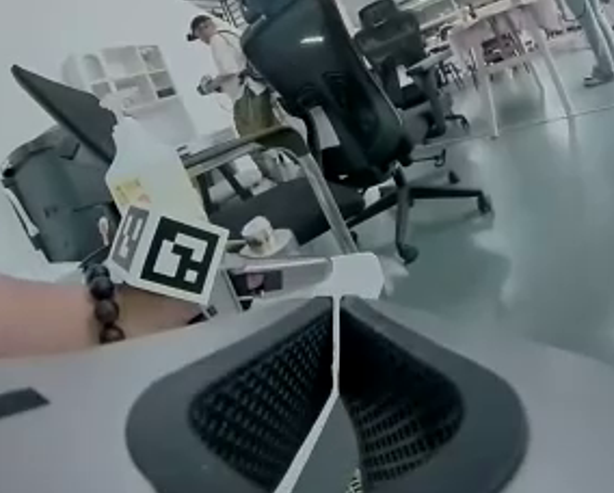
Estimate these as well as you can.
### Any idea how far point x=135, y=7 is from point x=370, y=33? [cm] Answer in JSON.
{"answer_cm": 264.5}

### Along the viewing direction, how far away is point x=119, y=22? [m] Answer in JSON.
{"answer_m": 2.540}

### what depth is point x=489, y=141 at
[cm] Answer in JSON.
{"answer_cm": 171.1}

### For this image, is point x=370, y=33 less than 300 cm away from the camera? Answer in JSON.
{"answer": true}

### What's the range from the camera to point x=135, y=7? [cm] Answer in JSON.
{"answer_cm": 267.8}

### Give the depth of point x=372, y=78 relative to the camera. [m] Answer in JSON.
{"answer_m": 0.908}

